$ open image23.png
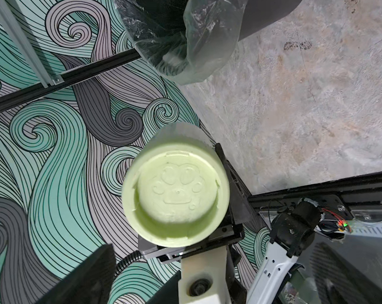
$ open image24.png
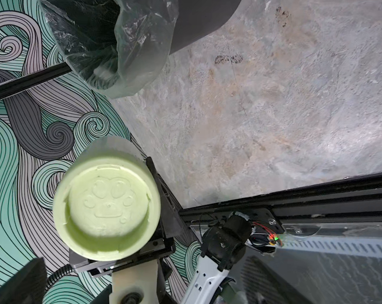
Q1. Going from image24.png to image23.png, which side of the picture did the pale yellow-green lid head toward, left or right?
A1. Right.

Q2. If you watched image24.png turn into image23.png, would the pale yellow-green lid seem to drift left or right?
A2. Right.

